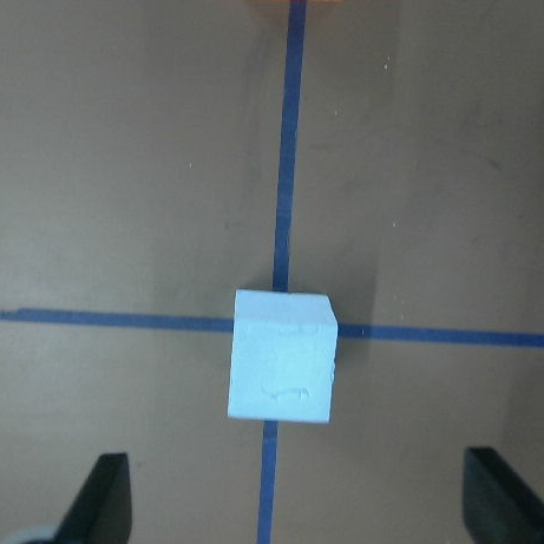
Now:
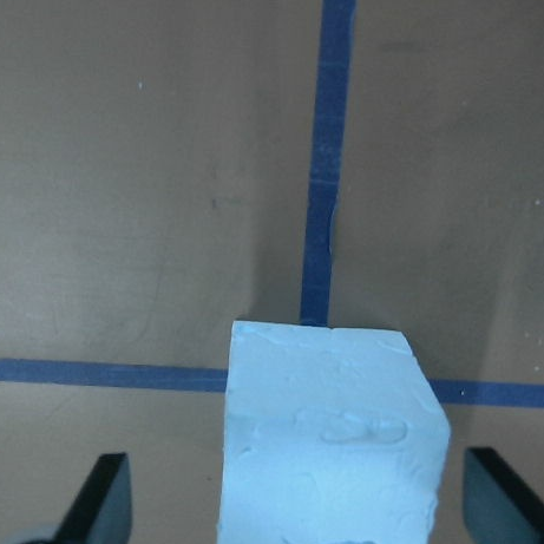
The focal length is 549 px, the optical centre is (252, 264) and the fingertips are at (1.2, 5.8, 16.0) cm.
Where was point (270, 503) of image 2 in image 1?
[255, 367]
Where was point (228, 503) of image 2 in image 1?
[235, 367]
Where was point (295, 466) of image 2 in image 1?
[267, 346]
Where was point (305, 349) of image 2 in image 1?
[274, 301]
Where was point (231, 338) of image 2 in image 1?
[236, 297]
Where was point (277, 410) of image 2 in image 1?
[258, 321]
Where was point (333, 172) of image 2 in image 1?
[288, 209]
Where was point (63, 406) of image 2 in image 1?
[139, 340]
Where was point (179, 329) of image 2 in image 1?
[207, 295]
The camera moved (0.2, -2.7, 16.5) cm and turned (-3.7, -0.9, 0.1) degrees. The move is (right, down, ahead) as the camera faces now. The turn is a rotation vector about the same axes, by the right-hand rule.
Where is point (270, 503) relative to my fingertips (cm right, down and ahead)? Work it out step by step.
Same point in image 1: (255, 367)
Lens distortion: small
With the camera's turn undone = (255, 367) rotated by (3.7, 0.9, -0.1) degrees = (264, 331)
Shift in y = 331 - 503 = -172 px
Pixels from centre = 331 - 264 = 67 px
Depth = (focal length · move down - pixels from centre · move ahead) / shift = (549 · (-2.7) - 67 · 16.5) / (-172) = (-1482.3 - 1105.5) / (-172) = -2587.8 / (-172) = 15.0 cm
Right of the camera = (x - centre x) · depth / focal length = (270 - 252) · 15.0 / 549 = 0.5 cm
Down from the camera = (y - centre y) · depth / focal length = (503 - 264) · 15.0 / 549 = 6.5 cm
Offset = (right, down, depth) - fingertips = (0.5, 6.5, 15.0) - (1.2, 5.8, 16.0) = (-0.7, 0.7, -1.0) cm
Between the fingers? yes
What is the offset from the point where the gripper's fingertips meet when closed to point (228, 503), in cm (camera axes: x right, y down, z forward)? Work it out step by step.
Same point in image 1: (235, 367)
Lens distortion: small
With the camera's turn undone = (235, 367) rotated by (3.7, 0.9, -0.1) degrees = (244, 331)
Shift in y = 331 - 503 = -172 px
Pixels from centre = 331 - 264 = 67 px
Depth = (focal length · move down - pixels from centre · move ahead) / shift = (549 · (-2.7) - 67 · 16.5) / (-172) = (-1482.3 - 1105.5) / (-172) = -2587.8 / (-172) = 15.0 cm
Right of the camera = (x - centre x) · depth / focal length = (228 - 252) · 15.0 / 549 = -0.7 cm
Down from the camera = (y - centre y) · depth / focal length = (503 - 264) · 15.0 / 549 = 6.5 cm
Offset = (right, down, depth) - fingertips = (-0.7, 6.5, 15.0) - (1.2, 5.8, 16.0) = (-1.9, 0.7, -1.0) cm
Between the fingers? yes
